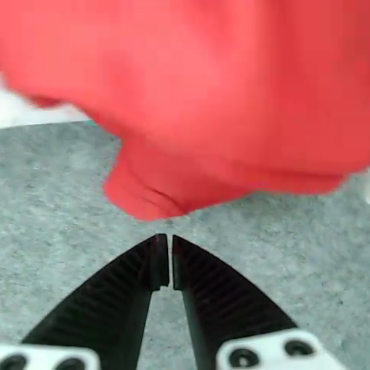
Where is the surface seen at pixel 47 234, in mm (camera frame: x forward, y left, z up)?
(181, 70, -25)

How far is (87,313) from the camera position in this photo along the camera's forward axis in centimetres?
8.9

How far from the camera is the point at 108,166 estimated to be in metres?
0.167

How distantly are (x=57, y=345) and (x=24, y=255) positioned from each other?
122mm

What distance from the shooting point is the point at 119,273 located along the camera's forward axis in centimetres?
10.6

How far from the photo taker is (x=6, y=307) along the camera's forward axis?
19.9 cm

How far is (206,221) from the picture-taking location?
0.584 ft

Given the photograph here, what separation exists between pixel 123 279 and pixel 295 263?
11.6 centimetres

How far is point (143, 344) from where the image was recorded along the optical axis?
207 mm

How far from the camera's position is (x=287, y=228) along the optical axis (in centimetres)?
18.0

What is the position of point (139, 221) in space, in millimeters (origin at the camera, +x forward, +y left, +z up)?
(178, 23, -19)

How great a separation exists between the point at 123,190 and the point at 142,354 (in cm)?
13.3

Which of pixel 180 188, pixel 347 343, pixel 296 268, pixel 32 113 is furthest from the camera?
pixel 347 343

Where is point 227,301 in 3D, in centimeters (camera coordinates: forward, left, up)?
(9.3, -1.1, -3.1)

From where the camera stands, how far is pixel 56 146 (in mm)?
163

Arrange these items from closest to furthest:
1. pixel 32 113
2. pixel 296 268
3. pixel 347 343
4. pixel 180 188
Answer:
1. pixel 180 188
2. pixel 32 113
3. pixel 296 268
4. pixel 347 343

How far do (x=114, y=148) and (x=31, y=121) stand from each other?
1.52 inches

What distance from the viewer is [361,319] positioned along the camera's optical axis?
20.4 cm

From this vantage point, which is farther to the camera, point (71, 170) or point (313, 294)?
point (313, 294)

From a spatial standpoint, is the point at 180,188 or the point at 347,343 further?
the point at 347,343

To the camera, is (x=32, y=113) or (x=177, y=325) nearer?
(x=32, y=113)

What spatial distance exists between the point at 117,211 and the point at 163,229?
2.5 cm

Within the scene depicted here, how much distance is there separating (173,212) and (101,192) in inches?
2.36
